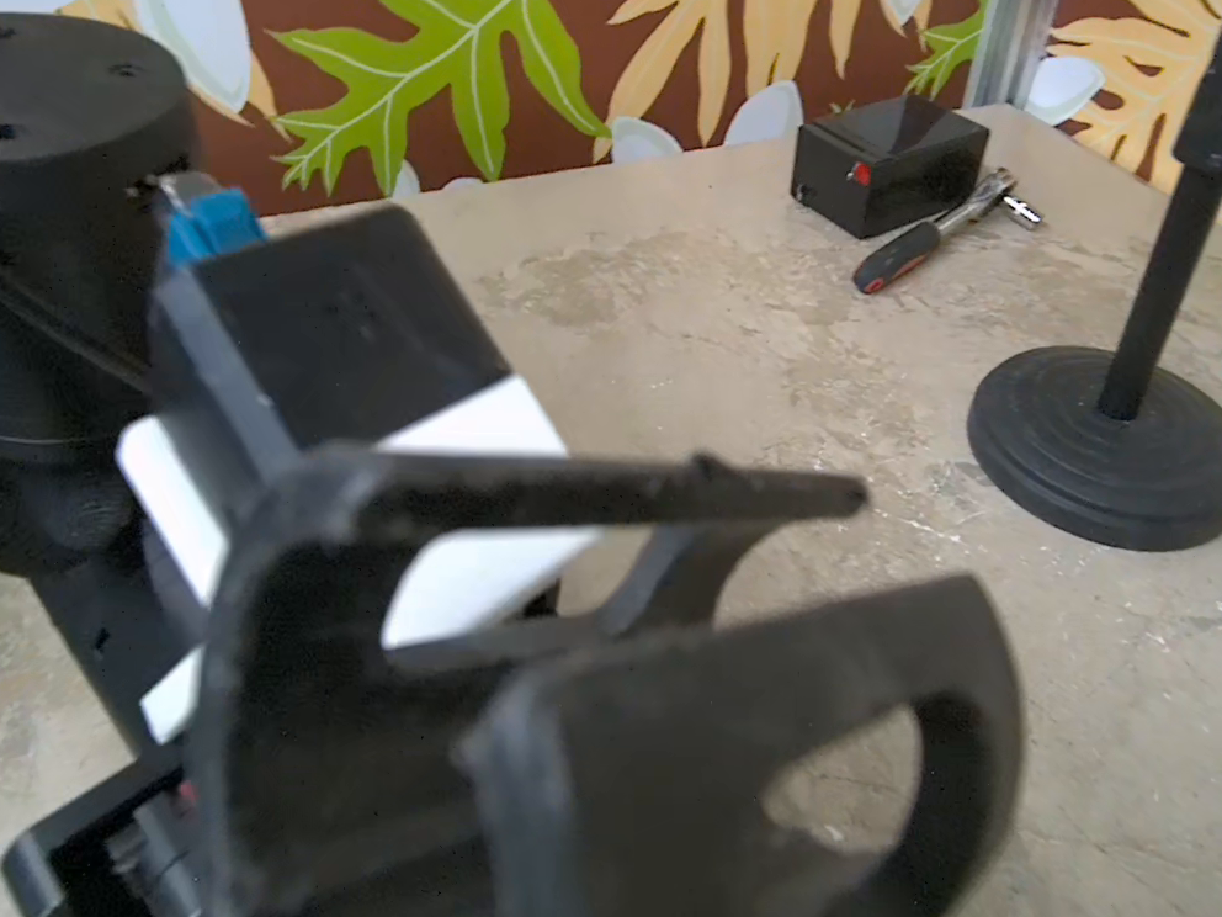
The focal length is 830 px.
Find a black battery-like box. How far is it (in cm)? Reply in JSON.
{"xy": [885, 165], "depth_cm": 49.2}
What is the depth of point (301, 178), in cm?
58.7
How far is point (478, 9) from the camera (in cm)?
55.8
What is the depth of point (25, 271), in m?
0.136
